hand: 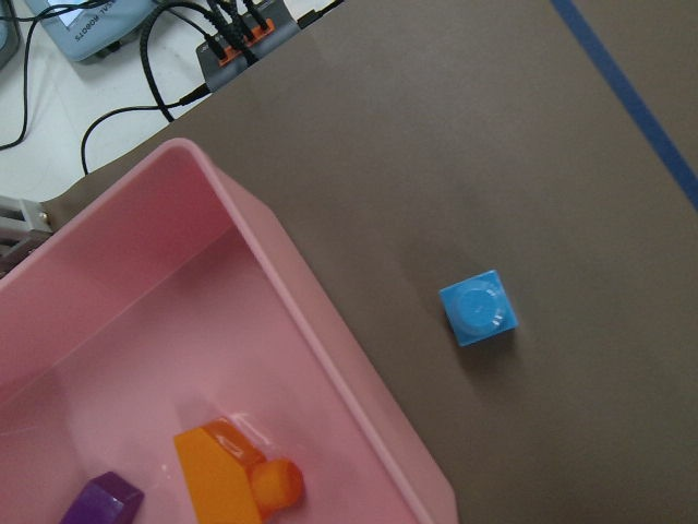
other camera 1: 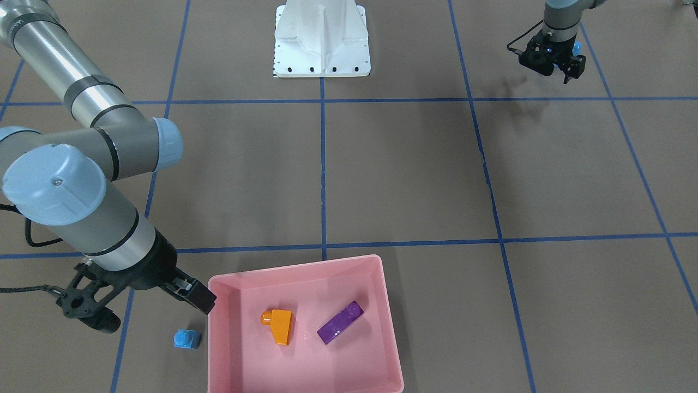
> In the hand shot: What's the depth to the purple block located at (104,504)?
0.316 metres.
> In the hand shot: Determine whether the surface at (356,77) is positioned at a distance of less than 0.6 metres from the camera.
Yes.
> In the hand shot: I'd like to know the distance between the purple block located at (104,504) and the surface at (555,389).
0.283 metres.
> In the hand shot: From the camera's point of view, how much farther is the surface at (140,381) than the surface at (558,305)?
0.059 metres.
